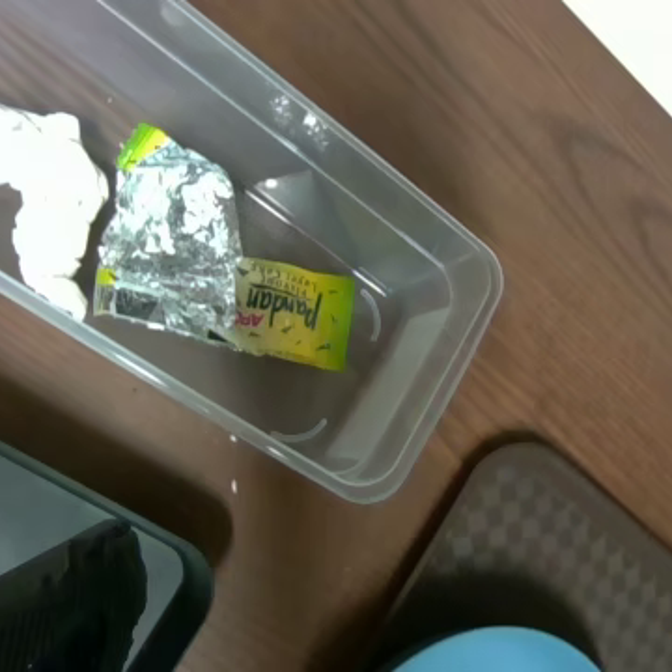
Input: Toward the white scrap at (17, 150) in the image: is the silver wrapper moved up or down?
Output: up
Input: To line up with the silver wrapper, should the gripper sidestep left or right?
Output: left
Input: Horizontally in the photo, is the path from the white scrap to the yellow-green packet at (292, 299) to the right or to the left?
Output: right
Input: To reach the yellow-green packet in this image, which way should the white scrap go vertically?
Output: down
